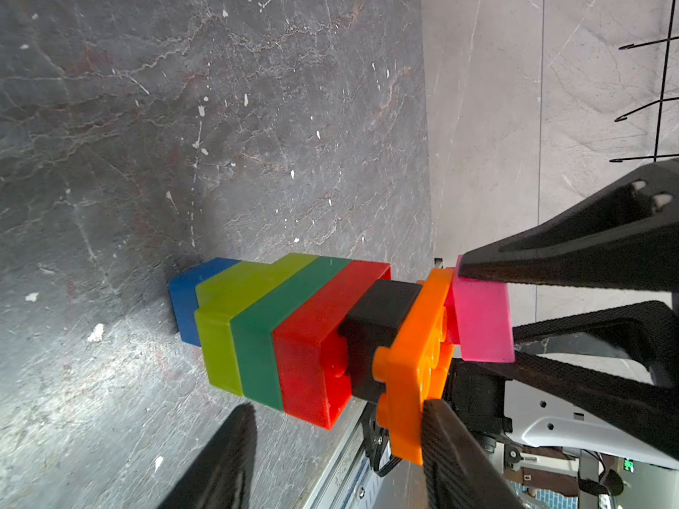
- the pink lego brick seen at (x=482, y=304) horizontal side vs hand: Right
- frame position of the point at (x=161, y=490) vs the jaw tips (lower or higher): Lower
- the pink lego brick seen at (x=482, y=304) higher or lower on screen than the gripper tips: Higher
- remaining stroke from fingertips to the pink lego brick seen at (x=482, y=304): 0.038 meters
